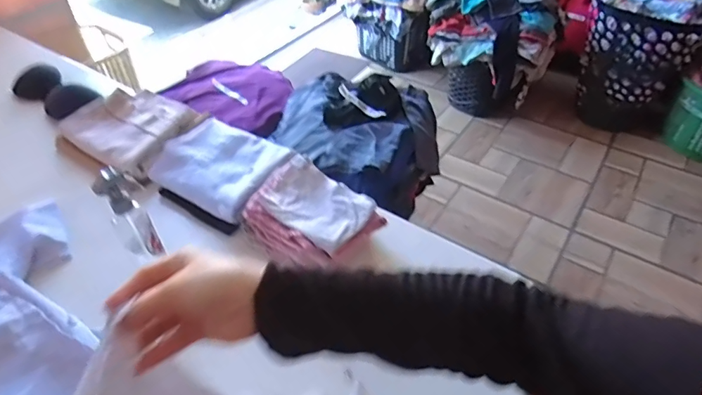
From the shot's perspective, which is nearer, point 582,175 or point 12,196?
point 12,196

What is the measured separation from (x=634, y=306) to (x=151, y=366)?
5.472ft

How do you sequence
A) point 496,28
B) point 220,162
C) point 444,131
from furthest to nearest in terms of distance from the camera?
1. point 444,131
2. point 496,28
3. point 220,162

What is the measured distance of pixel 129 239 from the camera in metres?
0.697

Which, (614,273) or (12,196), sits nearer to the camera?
(12,196)

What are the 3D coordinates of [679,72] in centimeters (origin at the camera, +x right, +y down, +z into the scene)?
(140.4, -53.7, 195.4)

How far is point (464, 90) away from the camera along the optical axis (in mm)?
2215

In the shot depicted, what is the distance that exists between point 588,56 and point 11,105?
7.086ft

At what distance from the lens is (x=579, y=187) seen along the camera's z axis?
192.0 cm

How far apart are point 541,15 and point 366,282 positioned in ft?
6.308

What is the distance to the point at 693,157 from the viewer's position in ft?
6.650

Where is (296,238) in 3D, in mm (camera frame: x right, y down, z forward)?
(-83, 62, 700)

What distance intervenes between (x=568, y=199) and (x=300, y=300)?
5.954ft

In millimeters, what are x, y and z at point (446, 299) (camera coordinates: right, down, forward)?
(65, 70, 317)

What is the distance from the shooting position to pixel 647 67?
6.325 feet

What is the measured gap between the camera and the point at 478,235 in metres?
1.824

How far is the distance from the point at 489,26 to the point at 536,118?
612 millimetres

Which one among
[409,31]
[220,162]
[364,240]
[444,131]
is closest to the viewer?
[364,240]

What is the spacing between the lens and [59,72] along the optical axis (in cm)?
116.2

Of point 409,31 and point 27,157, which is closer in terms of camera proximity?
point 27,157

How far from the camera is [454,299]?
316 mm

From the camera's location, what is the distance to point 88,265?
0.791 metres

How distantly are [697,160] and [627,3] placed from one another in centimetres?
76.3
